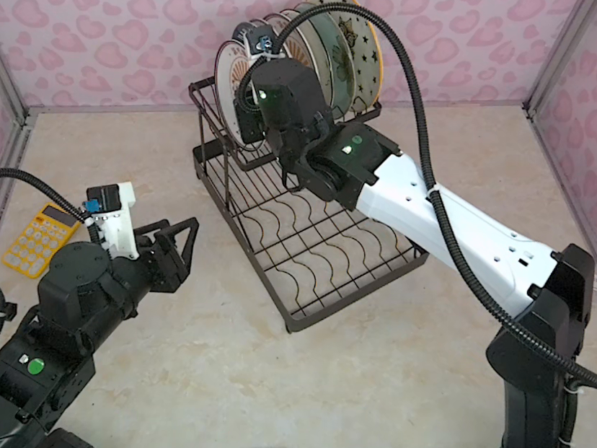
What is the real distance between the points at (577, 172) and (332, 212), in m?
0.545
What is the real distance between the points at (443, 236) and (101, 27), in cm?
84.4
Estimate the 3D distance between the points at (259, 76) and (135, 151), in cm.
65.2
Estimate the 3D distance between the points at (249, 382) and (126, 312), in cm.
33.1
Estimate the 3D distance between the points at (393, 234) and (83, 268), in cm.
63.4
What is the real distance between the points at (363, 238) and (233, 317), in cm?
27.9
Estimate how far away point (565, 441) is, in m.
0.594
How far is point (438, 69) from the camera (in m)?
1.193
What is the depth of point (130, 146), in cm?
117.7
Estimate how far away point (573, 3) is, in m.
1.060
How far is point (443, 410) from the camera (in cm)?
82.9
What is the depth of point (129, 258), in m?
0.634
